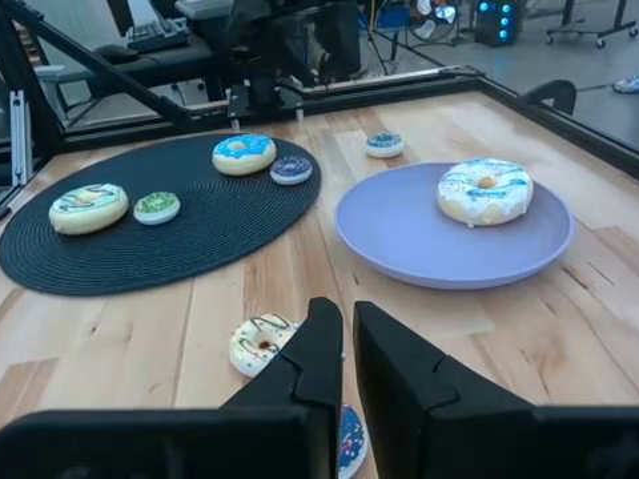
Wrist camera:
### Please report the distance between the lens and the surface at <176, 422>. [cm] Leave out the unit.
3.5

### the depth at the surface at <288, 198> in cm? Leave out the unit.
47.7

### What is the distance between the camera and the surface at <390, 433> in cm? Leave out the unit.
7.6

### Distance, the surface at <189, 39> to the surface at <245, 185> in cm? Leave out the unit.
72.8

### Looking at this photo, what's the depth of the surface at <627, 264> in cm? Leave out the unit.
34.0

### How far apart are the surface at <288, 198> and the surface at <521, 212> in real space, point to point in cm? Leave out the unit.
23.1

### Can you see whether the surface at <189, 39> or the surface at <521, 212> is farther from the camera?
surface at <189, 39>

